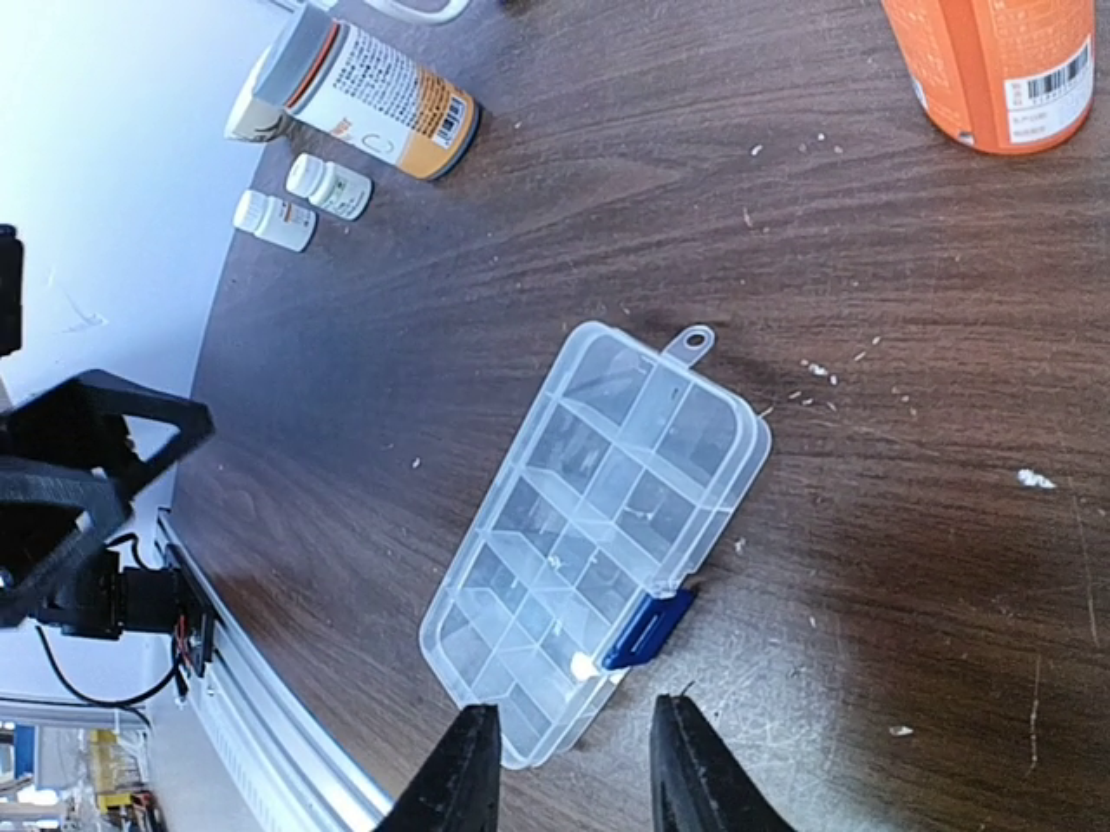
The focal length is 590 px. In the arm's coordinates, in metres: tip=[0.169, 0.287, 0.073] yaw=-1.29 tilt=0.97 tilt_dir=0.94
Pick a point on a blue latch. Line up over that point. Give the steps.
Blue latch: pixel (656, 616)
Going straight down, the gripper lands at: (741, 674)
Error right in the image ≈ -0.017 m
Error up in the image ≈ 0.016 m
Image right, in the arm's axes = (cos(yaw), sin(yaw)) = (cos(-1.29), sin(-1.29)) = (0.277, -0.961)
Image up, in the arm's axes = (-sin(yaw), cos(yaw)) = (0.961, 0.277)
Move = error right × image right + error up × image up = -0.017 × (0.277, -0.961) + 0.016 × (0.961, 0.277) = (0.011, 0.021) m
New position = tip + move = (0.169, 0.287) + (0.011, 0.021) = (0.180, 0.308) m
Length of the move = √(0.011² + 0.021²) = 0.024 m
Lined up to begin with (within 0.02 m)? 0.024 ≥ 0.02, so no
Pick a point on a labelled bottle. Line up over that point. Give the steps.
Labelled bottle: pixel (333, 77)
Going straight down, the gripper lands at: (741, 674)
Error right in the image ≈ -0.115 m
Error up in the image ≈ 0.232 m
Image right, in the arm's axes = (cos(yaw), sin(yaw)) = (cos(-1.29), sin(-1.29)) = (0.277, -0.961)
Image up, in the arm's axes = (-sin(yaw), cos(yaw)) = (0.961, 0.277)
Move = error right × image right + error up × image up = -0.115 × (0.277, -0.961) + 0.232 × (0.961, 0.277) = (0.191, 0.175) m
New position = tip + move = (0.169, 0.287) + (0.191, 0.175) = (0.360, 0.462) m
Length of the move = √(0.191² + 0.175²) = 0.259 m
Lined up to begin with (within 0.02 m)? 0.259 ≥ 0.02, so no
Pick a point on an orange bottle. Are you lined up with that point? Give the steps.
Orange bottle: pixel (999, 68)
Going straight down, the gripper lands at: (741, 674)
Error right in the image ≈ 0.096 m
Error up in the image ≈ 0.117 m
Image right, in the arm's axes = (cos(yaw), sin(yaw)) = (cos(-1.29), sin(-1.29)) = (0.277, -0.961)
Image up, in the arm's axes = (-sin(yaw), cos(yaw)) = (0.961, 0.277)
Move = error right × image right + error up × image up = 0.096 × (0.277, -0.961) + 0.117 × (0.961, 0.277) = (0.139, -0.060) m
New position = tip + move = (0.169, 0.287) + (0.139, -0.060) = (0.308, 0.227) m
Length of the move = √(0.139² + (-0.060)²) = 0.151 m
Lined up (within 0.02 m)? 0.151 ≥ 0.02, so no
